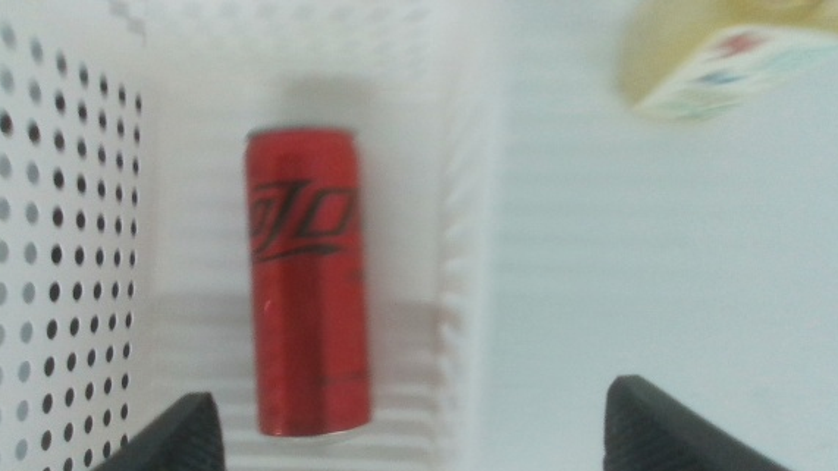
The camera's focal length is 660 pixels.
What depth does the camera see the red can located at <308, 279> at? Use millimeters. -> 274 millimeters
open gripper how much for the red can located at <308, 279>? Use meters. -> 0.047 meters
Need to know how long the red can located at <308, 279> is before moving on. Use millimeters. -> 127 millimeters
